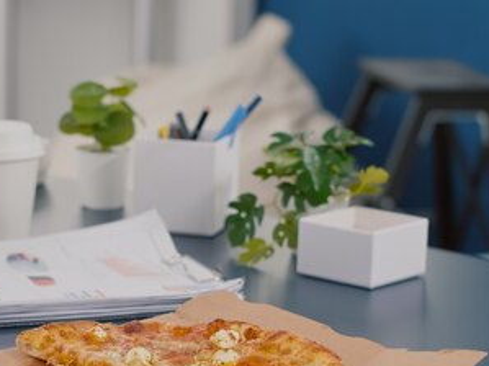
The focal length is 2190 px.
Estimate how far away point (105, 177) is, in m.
2.519
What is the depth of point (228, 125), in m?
2.380
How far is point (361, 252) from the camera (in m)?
2.191
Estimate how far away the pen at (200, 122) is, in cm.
241.8
